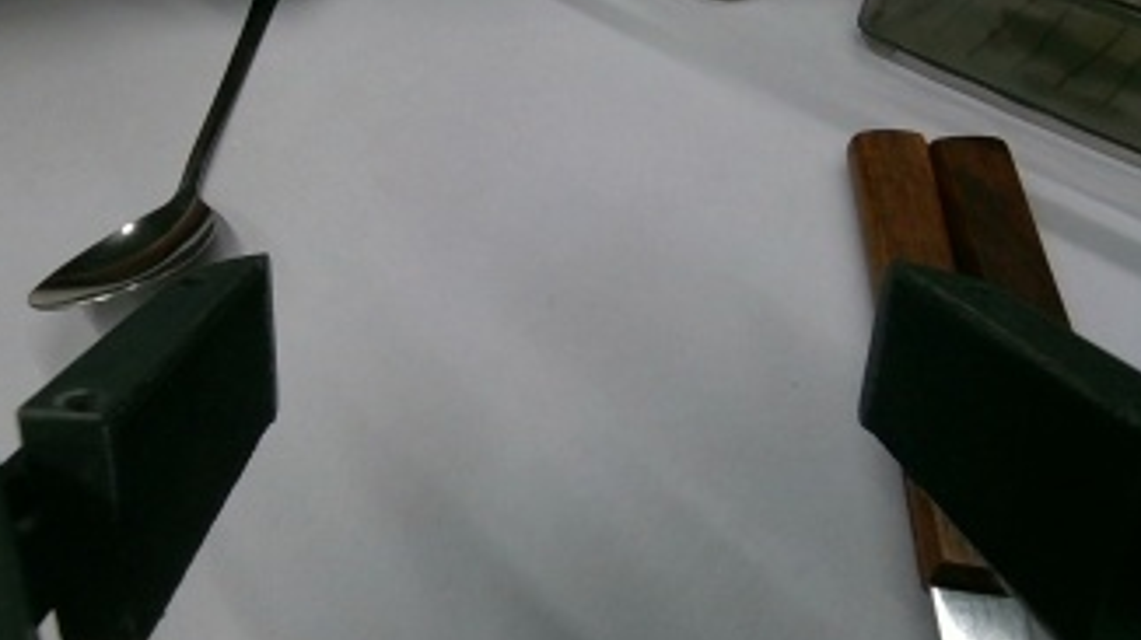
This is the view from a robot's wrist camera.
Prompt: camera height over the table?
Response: 13 cm.

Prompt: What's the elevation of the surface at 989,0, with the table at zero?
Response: 2 cm.

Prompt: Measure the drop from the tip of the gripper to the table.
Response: 4 cm.

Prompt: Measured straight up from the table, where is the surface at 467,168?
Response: 0 cm.

